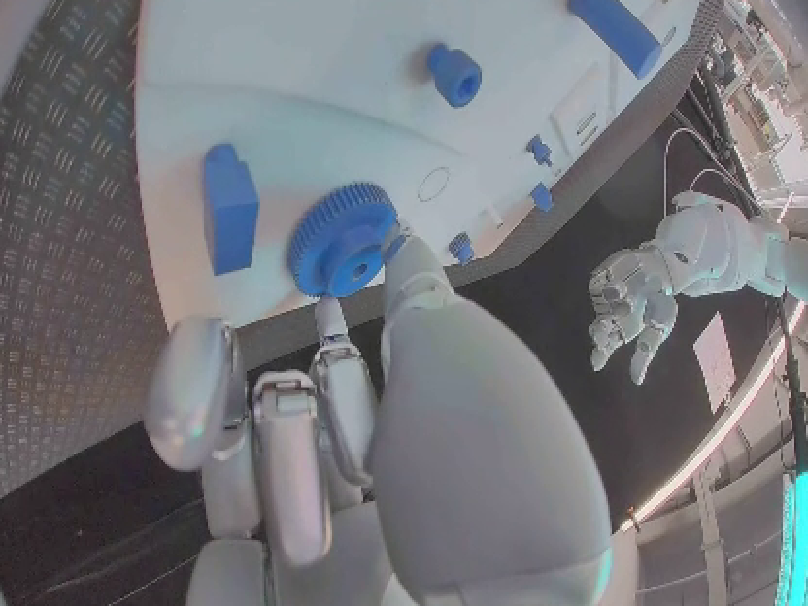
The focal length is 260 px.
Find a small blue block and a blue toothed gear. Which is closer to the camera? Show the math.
Small blue block: pixel (232, 206), depth ≈ 5.2 cm
Blue toothed gear: pixel (336, 247), depth ≈ 11.4 cm
Comparison: 5.2 < 11.4
Answer: small blue block
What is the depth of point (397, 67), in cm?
6.5
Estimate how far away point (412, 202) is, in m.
0.153
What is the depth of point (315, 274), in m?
0.121
